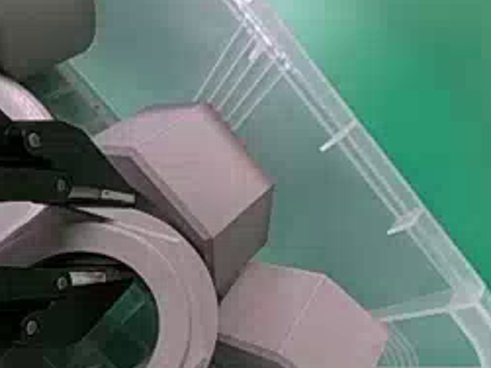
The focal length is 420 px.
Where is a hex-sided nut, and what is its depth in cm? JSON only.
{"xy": [173, 147], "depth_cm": 18.6}
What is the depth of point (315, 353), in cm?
20.1
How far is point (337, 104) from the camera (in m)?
0.173
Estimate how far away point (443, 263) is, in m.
0.190
